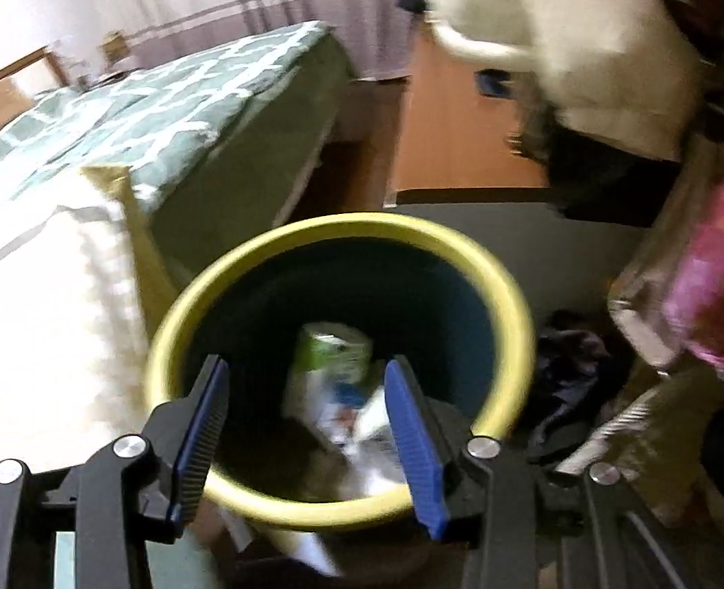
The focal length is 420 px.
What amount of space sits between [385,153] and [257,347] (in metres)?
1.742

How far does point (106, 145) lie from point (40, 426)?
46.47 inches

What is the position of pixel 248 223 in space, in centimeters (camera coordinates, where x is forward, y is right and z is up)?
(105.9, -29.3, 18.3)

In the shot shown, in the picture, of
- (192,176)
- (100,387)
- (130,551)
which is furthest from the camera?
(192,176)

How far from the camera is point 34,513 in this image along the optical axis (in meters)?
0.052

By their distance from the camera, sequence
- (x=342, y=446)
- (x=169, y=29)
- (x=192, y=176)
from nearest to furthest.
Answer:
(x=342, y=446) → (x=192, y=176) → (x=169, y=29)

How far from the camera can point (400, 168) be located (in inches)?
25.08

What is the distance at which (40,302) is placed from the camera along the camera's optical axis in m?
0.243

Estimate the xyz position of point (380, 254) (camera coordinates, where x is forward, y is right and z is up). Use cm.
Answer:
(33.3, 1.5, 3.2)

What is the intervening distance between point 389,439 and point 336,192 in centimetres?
154.3

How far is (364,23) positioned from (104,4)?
2.194 metres

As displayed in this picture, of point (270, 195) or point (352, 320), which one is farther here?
point (270, 195)

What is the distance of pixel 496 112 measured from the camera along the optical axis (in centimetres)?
73.0

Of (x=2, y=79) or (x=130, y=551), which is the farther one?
(x=2, y=79)

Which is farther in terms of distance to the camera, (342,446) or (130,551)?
(342,446)

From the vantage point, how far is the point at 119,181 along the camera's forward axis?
16.08 inches

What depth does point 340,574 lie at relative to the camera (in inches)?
14.26

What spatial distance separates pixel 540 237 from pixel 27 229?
65.4 centimetres

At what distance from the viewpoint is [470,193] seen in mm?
569

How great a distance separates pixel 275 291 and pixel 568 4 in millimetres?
297

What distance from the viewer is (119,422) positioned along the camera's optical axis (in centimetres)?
18.3

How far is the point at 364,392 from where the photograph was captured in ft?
1.188

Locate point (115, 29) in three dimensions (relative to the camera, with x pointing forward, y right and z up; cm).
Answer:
(251.4, -197.3, 218.4)
